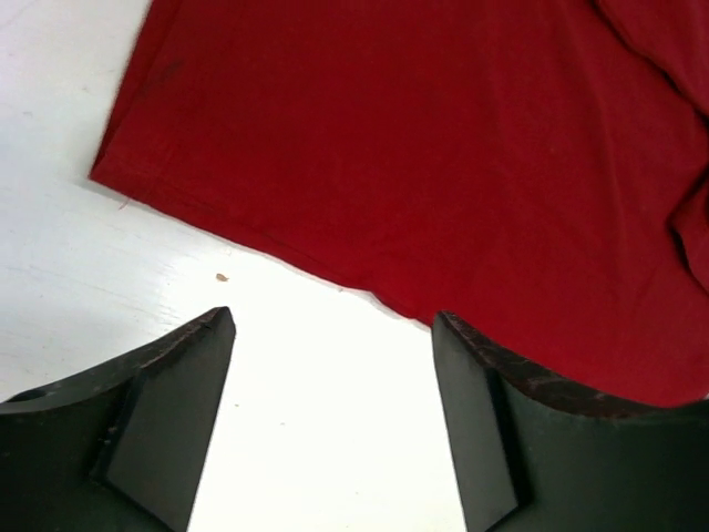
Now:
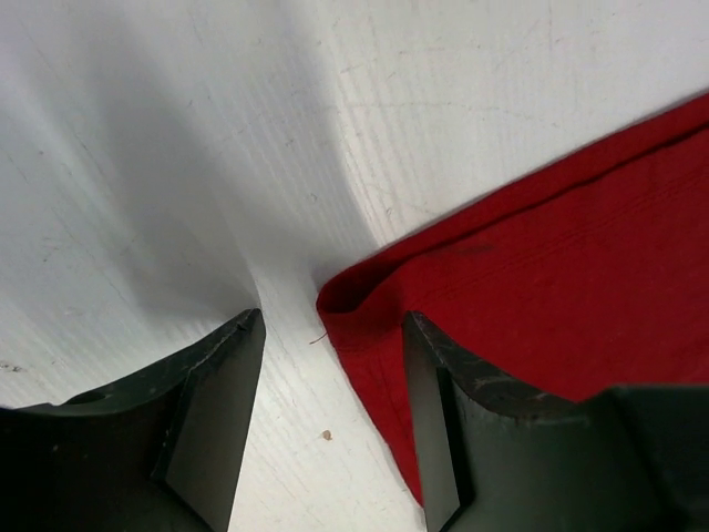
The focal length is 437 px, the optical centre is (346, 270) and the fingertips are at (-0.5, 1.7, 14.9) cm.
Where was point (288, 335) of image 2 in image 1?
[95, 210]
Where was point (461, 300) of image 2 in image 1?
[202, 113]
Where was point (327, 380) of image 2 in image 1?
[172, 233]
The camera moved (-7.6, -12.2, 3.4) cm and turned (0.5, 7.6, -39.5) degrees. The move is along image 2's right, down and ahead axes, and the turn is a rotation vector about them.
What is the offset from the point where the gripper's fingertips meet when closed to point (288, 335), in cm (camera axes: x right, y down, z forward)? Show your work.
In image 1: (95, 210)
Lens distortion: small
Corrected for the turn = (95, 210) rotated by (-0.5, -7.6, 39.5) degrees = (122, 32)
Disparity in y = 32 - 335 = -303 px
Pixels from centre = 32 - 270 = -238 px
Depth = (focal length · move down - pixels from centre · move ahead) / disparity = (437 · (-12.2) - (-238) · 3.4) / (-303) = (-5331.4 - (-809.2)) / (-303) = -4522.2 / (-303) = 14.9 cm
Right of the camera = (x - centre x) · depth / focal length = (288 - 346) · 14.9 / 437 = -2.0 cm
Down from the camera = (y - centre y) · depth / focal length = (335 - 270) · 14.9 / 437 = 2.2 cm
From the fingertips = (right, down, depth) - fingertips = (-2.0, 2.2, 14.9) - (-0.5, 1.7, 14.9) = (-1.5, 0.5, 0.0) cm
Between the fingers? yes
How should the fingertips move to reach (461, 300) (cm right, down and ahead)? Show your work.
In image 1: (202, 113)
Lens distortion: small
Corrected for the turn = (202, 113) rotated by (-0.5, -7.6, 39.5) degrees = (279, 35)
Disparity in y = 35 - 300 = -265 px
Pixels from centre = 35 - 270 = -235 px
Depth = (focal length · move down - pixels from centre · move ahead) / disparity = (437 · (-12.2) - (-235) · 3.4) / (-265) = (-5331.4 - (-799)) / (-265) = -4532.4 / (-265) = 17.1 cm
Right of the camera = (x - centre x) · depth / focal length = (461 - 346) · 17.1 / 437 = 4.5 cm
Down from the camera = (y - centre y) · depth / focal length = (300 - 270) · 17.1 / 437 = 1.2 cm
From the fingertips = (right, down, depth) - fingertips = (4.5, 1.2, 17.1) - (-0.5, 1.7, 14.9) = (5.0, -0.5, 2.2) cm
Between the fingers? no
